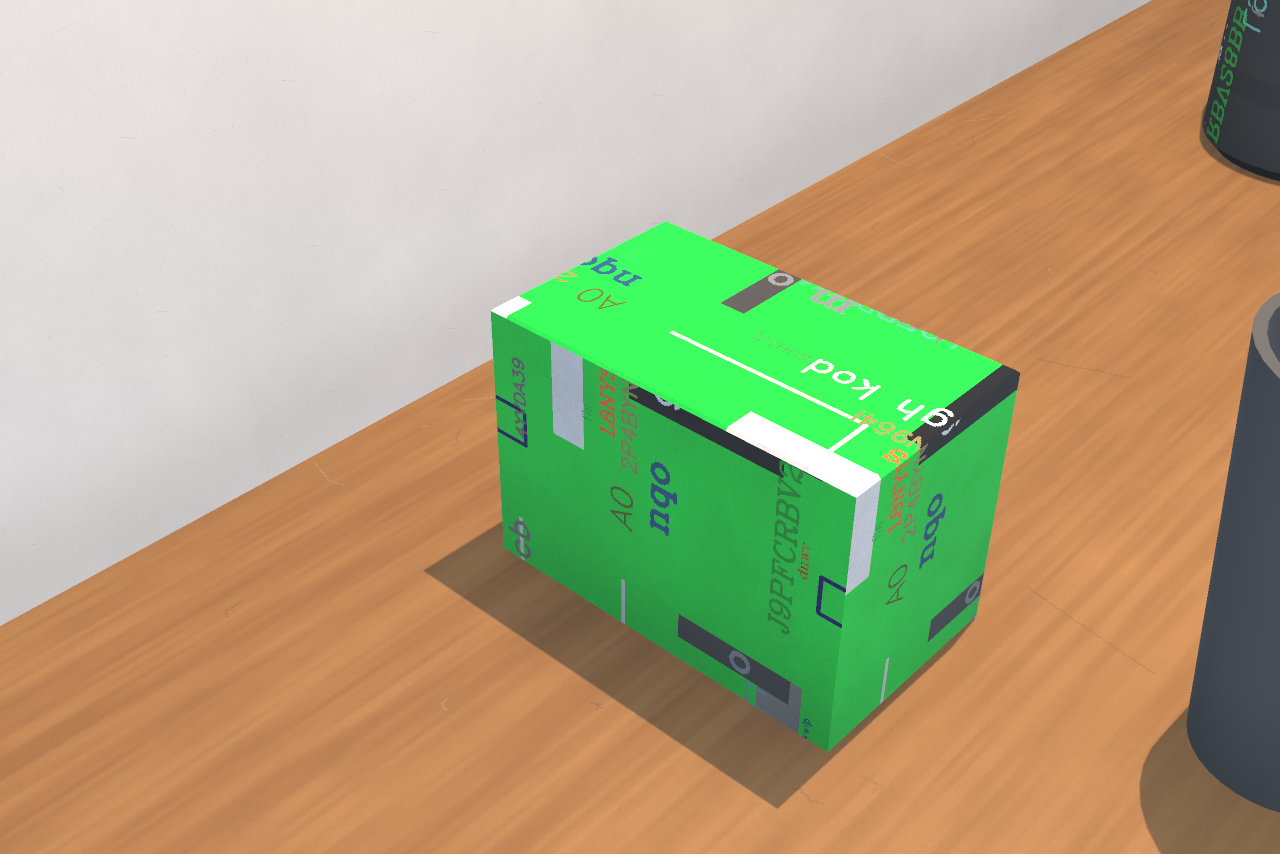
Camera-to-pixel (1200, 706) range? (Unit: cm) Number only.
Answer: 36.6
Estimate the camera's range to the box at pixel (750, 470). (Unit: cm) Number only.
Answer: 34.7
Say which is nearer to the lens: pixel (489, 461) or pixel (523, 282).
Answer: pixel (489, 461)
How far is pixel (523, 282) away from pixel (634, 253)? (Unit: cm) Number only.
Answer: 15.8
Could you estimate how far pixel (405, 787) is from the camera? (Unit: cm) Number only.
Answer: 36.3
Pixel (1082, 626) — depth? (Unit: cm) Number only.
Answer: 41.1
